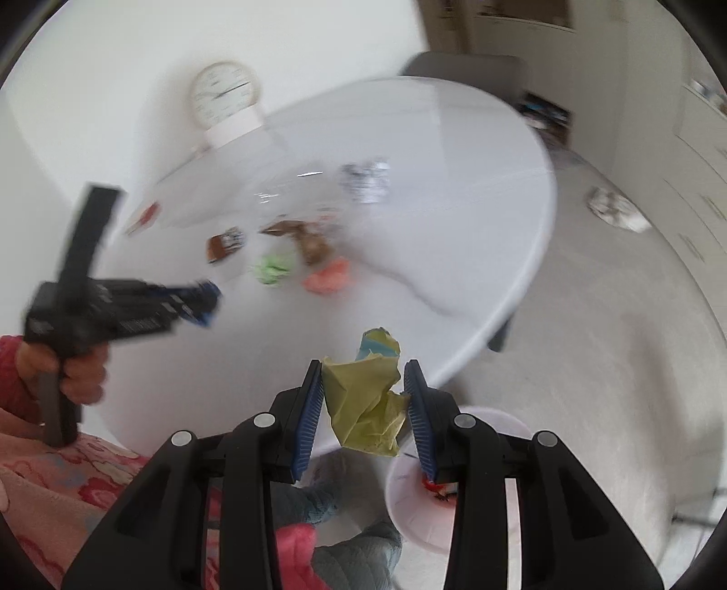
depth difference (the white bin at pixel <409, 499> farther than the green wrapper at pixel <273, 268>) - 11 cm
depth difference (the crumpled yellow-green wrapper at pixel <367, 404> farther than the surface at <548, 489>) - 7 cm
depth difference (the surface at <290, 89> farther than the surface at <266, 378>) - 47 cm
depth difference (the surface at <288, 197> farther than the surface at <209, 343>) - 12 cm
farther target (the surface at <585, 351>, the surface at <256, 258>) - the surface at <585, 351>
